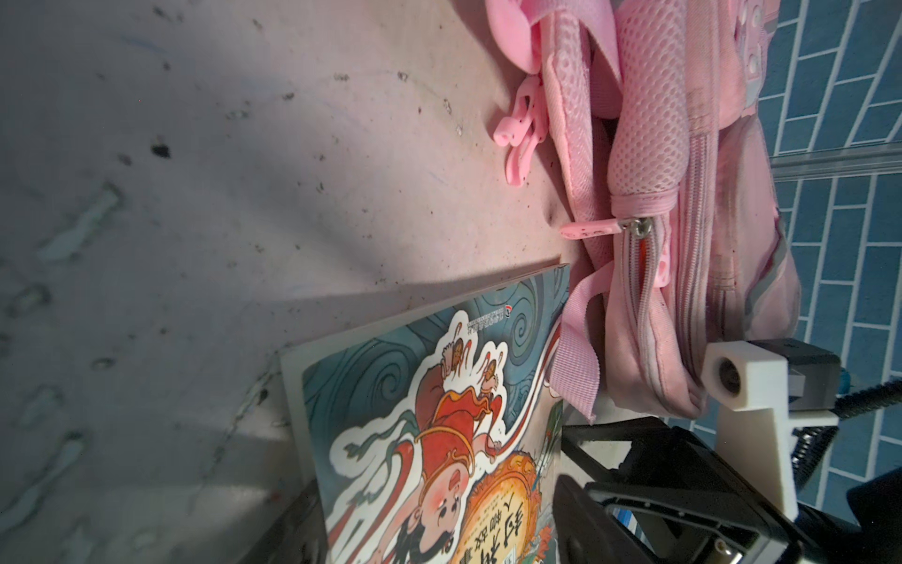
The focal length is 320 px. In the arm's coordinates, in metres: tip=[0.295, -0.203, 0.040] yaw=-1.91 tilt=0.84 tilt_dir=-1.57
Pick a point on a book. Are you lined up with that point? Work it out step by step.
Book: at (424, 404)
Going straight down, the gripper lands at: (393, 460)
Error right in the image ~ 0.016 m
Error up in the image ~ 0.013 m
Image right, in the arm's axes = (cos(yaw), sin(yaw)) = (cos(-1.91), sin(-1.91)) = (-0.333, -0.943)
Image up, in the arm's axes = (-sin(yaw), cos(yaw)) = (0.943, -0.333)
Move = error right * image right + error up * image up = 0.016 * (-0.333, -0.943) + 0.013 * (0.943, -0.333) = (0.007, -0.019) m
Goal = tip + move = (0.295, -0.203) + (0.007, -0.019) = (0.302, -0.222) m
Length of the move = sqrt(0.007**2 + (-0.019)**2) = 0.02025 m
Lined up (within 0.02 m)? 0.02025 >= 0.02, so no
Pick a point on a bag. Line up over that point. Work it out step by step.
Bag: at (672, 189)
Going straight down, the gripper lands at: (393, 460)
Error right in the image ~ 0.132 m
Error up in the image ~ 0.089 m
Image right, in the arm's axes = (cos(yaw), sin(yaw)) = (cos(-1.91), sin(-1.91)) = (-0.333, -0.943)
Image up, in the arm's axes = (-sin(yaw), cos(yaw)) = (0.943, -0.333)
Move = error right * image right + error up * image up = 0.132 * (-0.333, -0.943) + 0.089 * (0.943, -0.333) = (0.040, -0.154) m
Goal = tip + move = (0.295, -0.203) + (0.040, -0.154) = (0.335, -0.357) m
Length of the move = sqrt(0.040**2 + (-0.154)**2) = 0.159 m
Lined up to begin with (within 0.02 m)? 0.159 >= 0.02, so no
